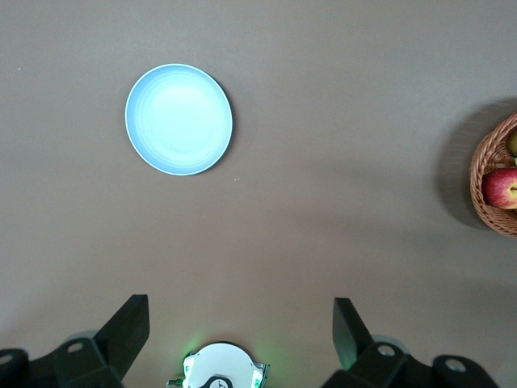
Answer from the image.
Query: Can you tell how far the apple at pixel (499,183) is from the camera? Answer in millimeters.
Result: ~518 millimeters
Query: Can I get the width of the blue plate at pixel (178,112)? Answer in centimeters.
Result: ~19.8 centimeters
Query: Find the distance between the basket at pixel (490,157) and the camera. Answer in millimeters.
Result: ~567 millimeters
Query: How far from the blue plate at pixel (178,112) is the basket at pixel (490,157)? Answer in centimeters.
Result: ~58.0 centimeters
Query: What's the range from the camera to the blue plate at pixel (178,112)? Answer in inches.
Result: ~23.0 inches
